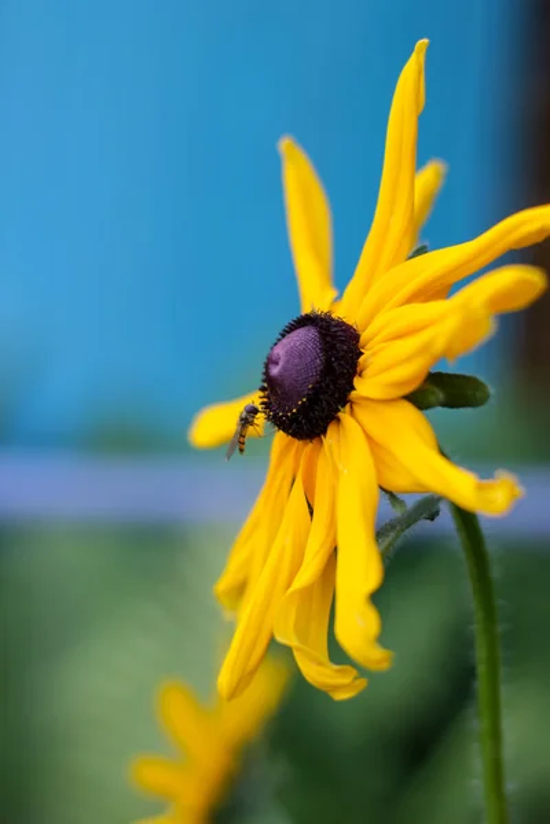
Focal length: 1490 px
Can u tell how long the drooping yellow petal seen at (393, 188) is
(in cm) approx. 3.6 centimeters
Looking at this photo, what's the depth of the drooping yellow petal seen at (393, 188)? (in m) approx. 0.187 meters
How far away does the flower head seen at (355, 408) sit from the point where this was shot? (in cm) approx. 18.7 centimeters
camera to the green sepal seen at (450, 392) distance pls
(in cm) approx. 18.0 centimeters
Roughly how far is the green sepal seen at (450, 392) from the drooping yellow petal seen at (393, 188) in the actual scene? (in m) approx. 0.027 meters
